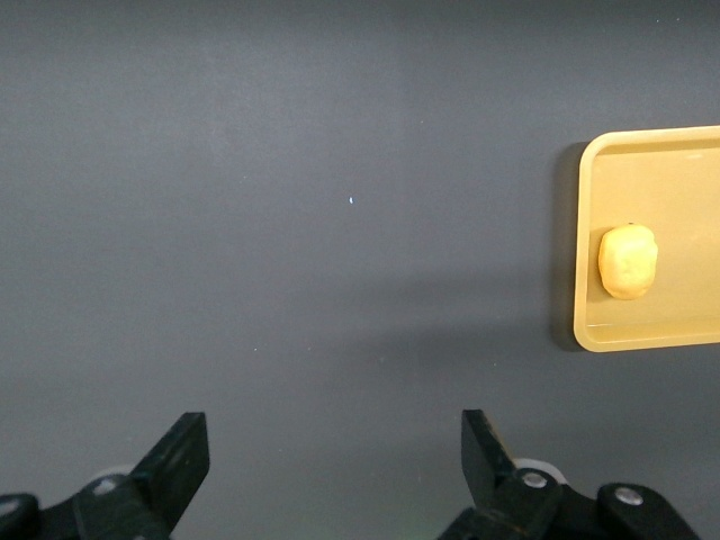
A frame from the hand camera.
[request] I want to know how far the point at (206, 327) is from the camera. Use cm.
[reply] 53.5 centimetres
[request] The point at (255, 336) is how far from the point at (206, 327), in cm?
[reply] 6.1 centimetres
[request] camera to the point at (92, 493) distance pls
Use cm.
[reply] 10.3 centimetres
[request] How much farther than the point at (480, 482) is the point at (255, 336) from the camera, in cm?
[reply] 41.5 centimetres
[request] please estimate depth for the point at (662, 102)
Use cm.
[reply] 50.7 centimetres
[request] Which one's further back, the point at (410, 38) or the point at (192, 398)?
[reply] The point at (192, 398)
